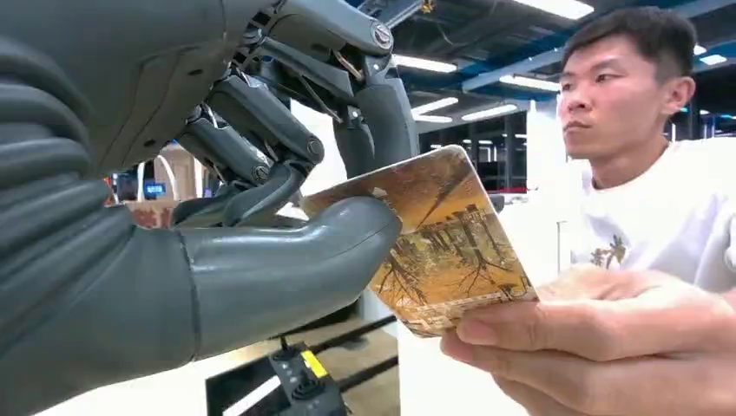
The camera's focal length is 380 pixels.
The point at 333,383 lies at roughly 41.6 cm from the camera.
Out of the point at 670,41 and the point at 259,400, closest to the camera is the point at 259,400.
The point at 311,374 sits 43.5 cm from the camera.
Between the point at 333,383 and the point at 670,41, the distance is 59.5 cm.
